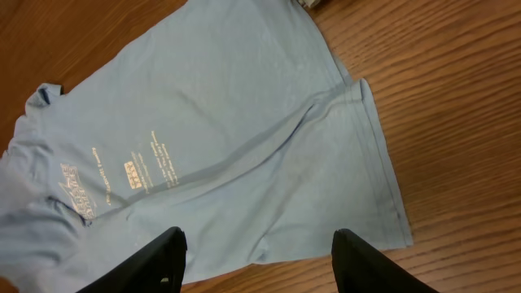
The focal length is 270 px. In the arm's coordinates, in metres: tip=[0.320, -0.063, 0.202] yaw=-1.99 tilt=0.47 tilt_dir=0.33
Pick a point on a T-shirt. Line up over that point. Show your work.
T-shirt: at (214, 139)
Where the gripper would land: (321, 161)
Gap right in the picture ≈ -0.134 m
Gap up in the picture ≈ 0.021 m
Picture right, in the arm's axes = (cos(yaw), sin(yaw)) = (cos(-1.99), sin(-1.99)) = (-0.407, -0.913)
Picture up, in the arm's axes = (-sin(yaw), cos(yaw)) = (0.913, -0.407)
Move = gap right × picture right + gap up × picture up = -0.134 × (-0.407, -0.913) + 0.021 × (0.913, -0.407) = (0.074, 0.114) m
Goal = tip + move = (0.320, -0.063) + (0.074, 0.114) = (0.394, 0.051) m
Length of the move = √(0.074² + 0.114²) = 0.136 m
Lined up to begin with (within 0.02 m)? 0.136 ≥ 0.02, so no
